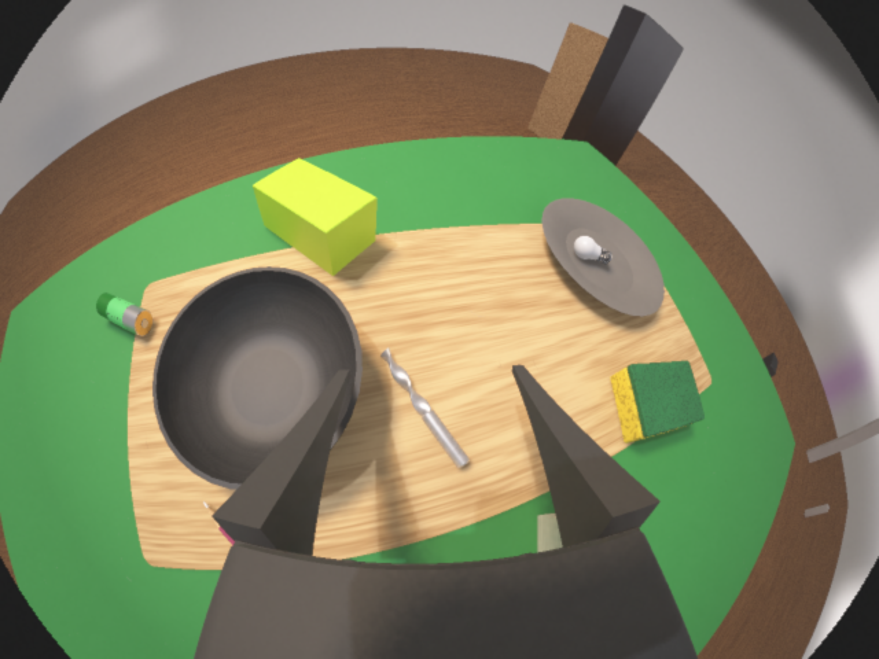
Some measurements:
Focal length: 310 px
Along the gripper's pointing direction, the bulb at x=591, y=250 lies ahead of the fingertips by 5.3 inches.
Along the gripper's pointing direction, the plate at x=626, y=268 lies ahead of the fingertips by 6.1 inches.
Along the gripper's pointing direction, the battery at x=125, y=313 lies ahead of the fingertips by 0.9 inches.
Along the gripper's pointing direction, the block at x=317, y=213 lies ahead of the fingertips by 3.1 inches.
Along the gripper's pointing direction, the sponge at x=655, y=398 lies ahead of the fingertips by 0.7 inches.
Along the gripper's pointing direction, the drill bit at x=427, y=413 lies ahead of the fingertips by 0.6 inches.
